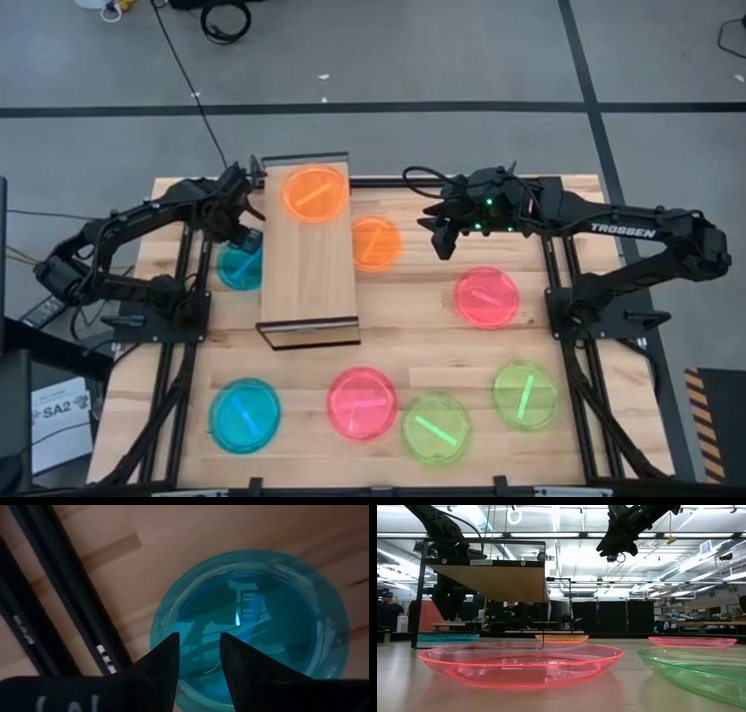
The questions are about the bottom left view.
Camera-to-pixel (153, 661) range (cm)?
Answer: about 6.9 centimeters
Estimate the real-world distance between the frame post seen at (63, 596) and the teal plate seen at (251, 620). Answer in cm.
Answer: about 15.5 centimeters
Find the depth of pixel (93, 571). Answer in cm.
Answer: about 16.2 centimeters
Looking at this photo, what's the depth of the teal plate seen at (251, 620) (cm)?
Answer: about 15.9 centimeters
